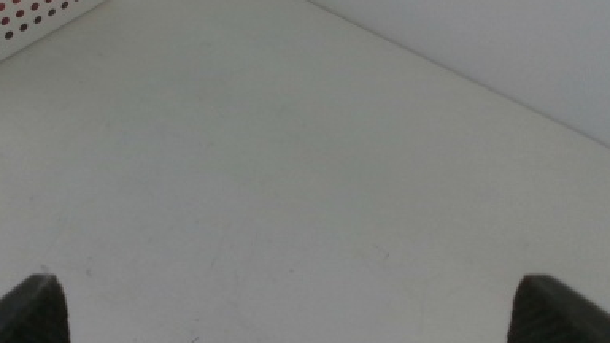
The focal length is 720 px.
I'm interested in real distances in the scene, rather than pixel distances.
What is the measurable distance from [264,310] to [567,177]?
283 mm

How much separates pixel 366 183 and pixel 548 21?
19.7cm

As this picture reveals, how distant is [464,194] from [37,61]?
0.40 metres

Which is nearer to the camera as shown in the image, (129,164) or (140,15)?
(129,164)

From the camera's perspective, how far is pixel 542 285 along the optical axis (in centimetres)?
11.4

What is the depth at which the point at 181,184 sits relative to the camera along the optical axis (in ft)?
1.86

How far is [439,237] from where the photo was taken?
0.56 m

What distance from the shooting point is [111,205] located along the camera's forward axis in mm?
548

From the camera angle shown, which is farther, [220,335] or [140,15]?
[140,15]

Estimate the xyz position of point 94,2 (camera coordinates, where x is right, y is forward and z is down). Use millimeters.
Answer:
(-209, 694, -168)

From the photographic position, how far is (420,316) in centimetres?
51.7

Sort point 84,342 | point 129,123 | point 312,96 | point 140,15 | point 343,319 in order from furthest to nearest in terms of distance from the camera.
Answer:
point 140,15, point 312,96, point 129,123, point 343,319, point 84,342

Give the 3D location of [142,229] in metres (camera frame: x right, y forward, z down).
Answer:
(-0.123, 0.537, 0.044)

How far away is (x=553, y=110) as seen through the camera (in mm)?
653

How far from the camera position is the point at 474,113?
0.66 metres

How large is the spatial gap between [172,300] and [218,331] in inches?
1.56

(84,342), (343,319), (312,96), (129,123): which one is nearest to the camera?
(84,342)

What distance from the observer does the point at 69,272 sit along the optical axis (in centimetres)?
50.6

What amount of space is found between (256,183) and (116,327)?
0.16 metres

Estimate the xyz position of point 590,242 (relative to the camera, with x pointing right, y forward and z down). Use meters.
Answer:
(0.216, 0.575, 0.053)

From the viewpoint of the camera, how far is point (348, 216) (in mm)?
566

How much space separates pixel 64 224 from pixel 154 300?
0.10 meters

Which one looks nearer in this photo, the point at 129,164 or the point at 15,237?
the point at 15,237
